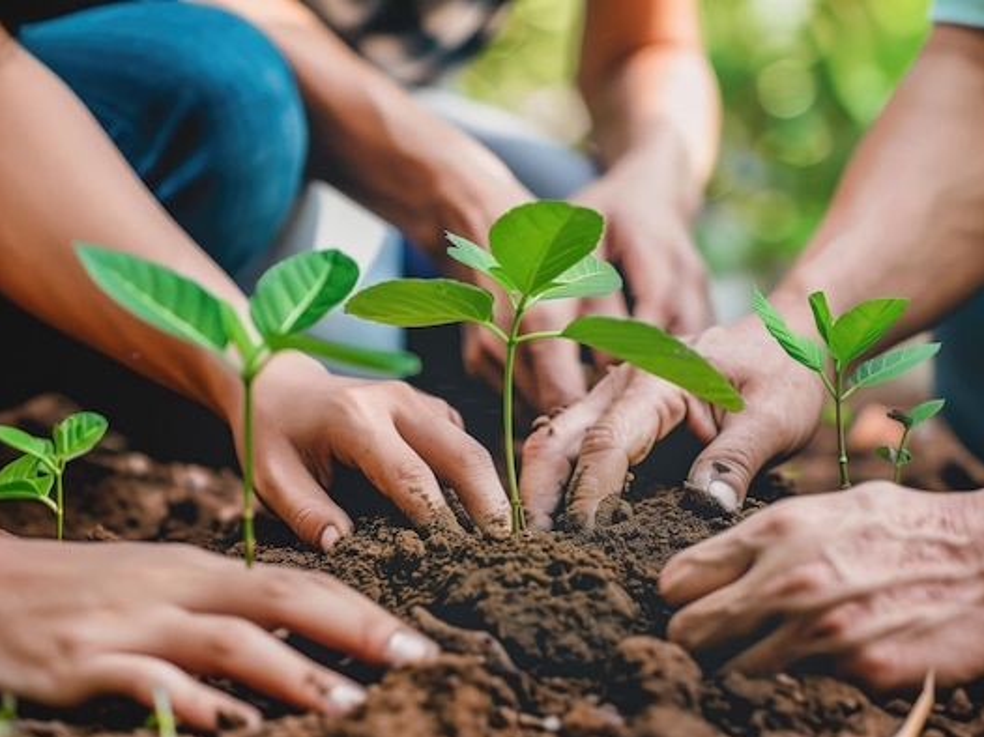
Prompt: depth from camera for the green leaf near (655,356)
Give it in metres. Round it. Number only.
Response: 0.69

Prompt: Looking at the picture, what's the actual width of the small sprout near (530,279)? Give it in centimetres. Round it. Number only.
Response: 16

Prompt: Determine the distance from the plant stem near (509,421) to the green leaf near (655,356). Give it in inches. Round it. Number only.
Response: 3

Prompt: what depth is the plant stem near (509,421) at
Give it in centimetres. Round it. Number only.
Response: 73

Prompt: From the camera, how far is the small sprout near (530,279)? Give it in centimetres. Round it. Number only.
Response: 70

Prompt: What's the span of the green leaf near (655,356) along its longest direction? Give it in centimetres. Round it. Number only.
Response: 8

